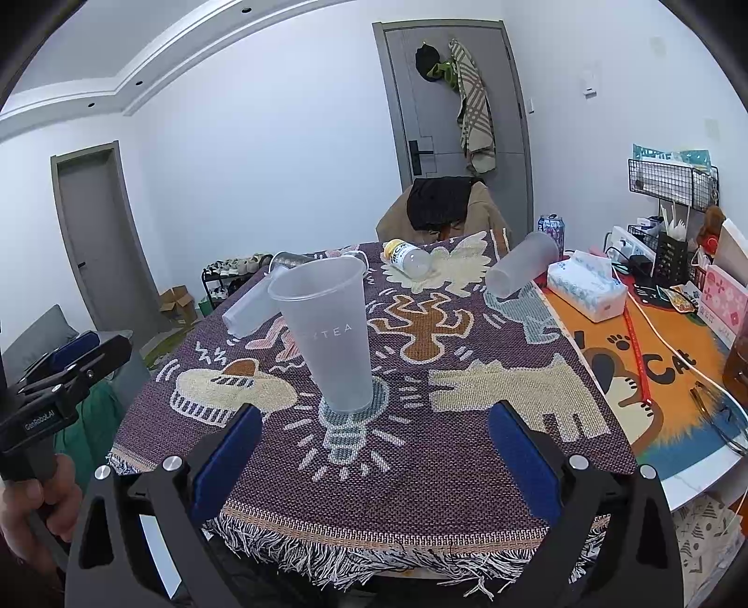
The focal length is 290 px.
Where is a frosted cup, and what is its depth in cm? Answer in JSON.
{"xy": [318, 296], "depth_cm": 21.3}
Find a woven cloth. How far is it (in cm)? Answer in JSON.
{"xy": [419, 488], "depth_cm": 21.1}
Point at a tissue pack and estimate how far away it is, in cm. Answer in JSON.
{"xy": [583, 279], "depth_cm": 37.6}
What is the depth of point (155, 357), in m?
2.055
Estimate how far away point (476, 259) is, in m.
0.622
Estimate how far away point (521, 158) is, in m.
1.495
